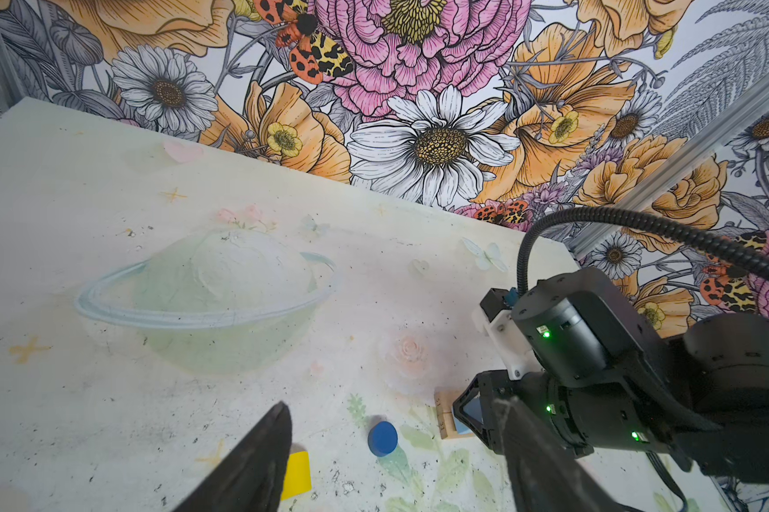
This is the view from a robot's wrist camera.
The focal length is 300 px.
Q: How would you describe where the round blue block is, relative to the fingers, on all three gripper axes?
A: 1.6 cm to the left, 22.7 cm down, 14.6 cm forward
